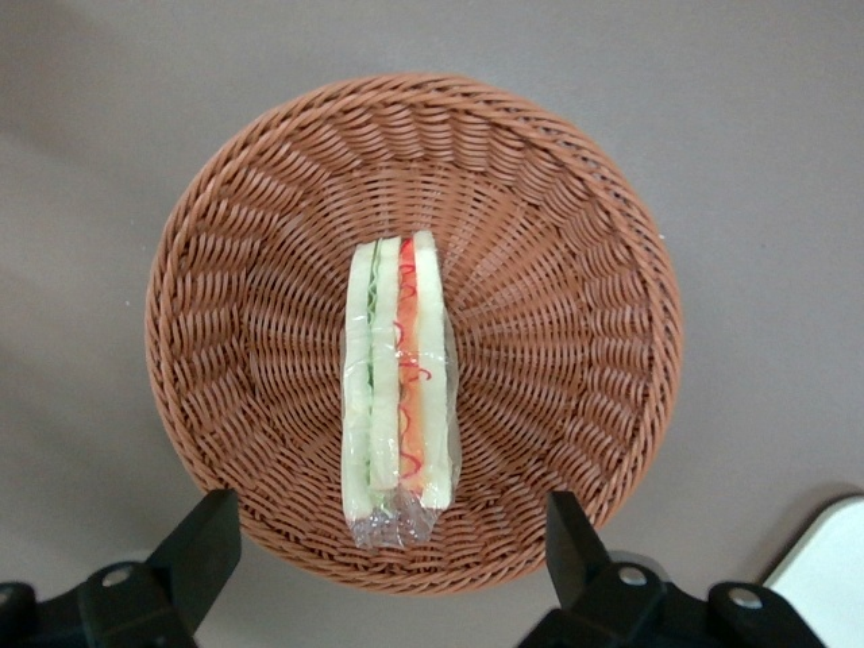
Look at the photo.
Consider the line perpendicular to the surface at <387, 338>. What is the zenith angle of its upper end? ~40 deg
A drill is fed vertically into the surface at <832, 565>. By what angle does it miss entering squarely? ~2 deg
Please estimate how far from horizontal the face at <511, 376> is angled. ~4 deg
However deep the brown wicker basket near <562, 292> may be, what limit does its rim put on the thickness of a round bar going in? ~271 millimetres
